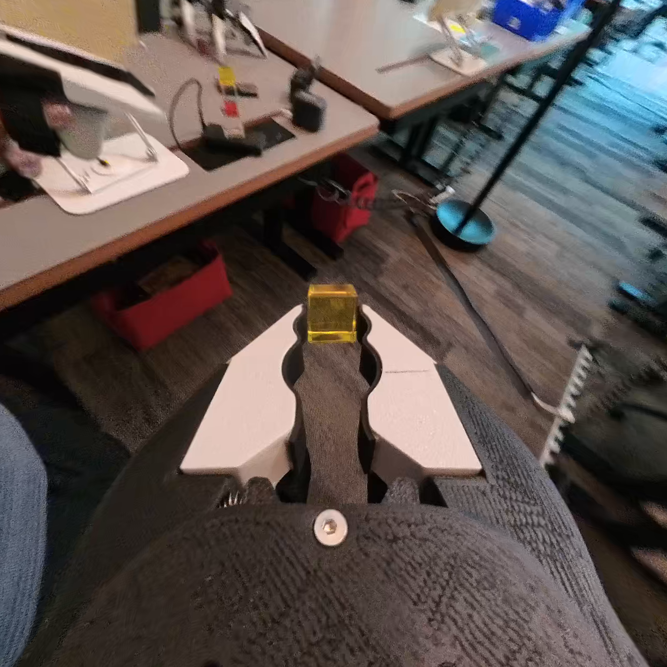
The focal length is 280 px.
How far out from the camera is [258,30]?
901 mm

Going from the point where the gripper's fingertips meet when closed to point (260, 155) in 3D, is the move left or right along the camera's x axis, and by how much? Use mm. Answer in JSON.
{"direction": "left", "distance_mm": 162}

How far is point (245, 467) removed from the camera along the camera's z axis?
64mm

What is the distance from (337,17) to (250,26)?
478 mm

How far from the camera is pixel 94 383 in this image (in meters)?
0.993

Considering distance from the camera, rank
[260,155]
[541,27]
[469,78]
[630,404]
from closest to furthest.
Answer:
[260,155] < [469,78] < [630,404] < [541,27]

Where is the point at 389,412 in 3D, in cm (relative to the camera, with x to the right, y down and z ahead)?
(1.5, 2.2, 7.7)

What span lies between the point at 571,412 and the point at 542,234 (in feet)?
4.119

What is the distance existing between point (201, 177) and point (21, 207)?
0.940ft

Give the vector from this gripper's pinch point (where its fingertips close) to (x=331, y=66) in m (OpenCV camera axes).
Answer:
(-0.007, -0.793, 0.694)

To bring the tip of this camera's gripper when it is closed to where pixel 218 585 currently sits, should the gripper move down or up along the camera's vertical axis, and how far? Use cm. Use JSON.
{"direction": "down", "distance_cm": 5.3}

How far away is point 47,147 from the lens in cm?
21.4

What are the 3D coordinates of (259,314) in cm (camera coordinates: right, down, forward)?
(-32.7, -8.5, 123.8)

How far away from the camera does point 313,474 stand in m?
0.966

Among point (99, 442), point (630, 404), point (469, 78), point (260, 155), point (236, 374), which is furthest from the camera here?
point (630, 404)

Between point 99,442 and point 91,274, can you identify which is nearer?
point 99,442

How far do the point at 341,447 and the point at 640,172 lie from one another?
3.807m

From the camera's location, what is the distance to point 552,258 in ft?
5.803

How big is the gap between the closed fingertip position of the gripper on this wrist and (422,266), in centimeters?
151.6

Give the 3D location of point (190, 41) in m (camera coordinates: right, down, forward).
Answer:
(-0.426, -0.872, 0.837)

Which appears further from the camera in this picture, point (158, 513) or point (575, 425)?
point (575, 425)

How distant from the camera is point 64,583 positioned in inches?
10.83

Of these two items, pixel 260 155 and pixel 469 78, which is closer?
pixel 260 155

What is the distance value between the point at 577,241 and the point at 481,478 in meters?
2.539

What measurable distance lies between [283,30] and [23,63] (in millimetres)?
1115

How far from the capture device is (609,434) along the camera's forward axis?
121.9 cm

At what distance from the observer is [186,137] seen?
0.614 m
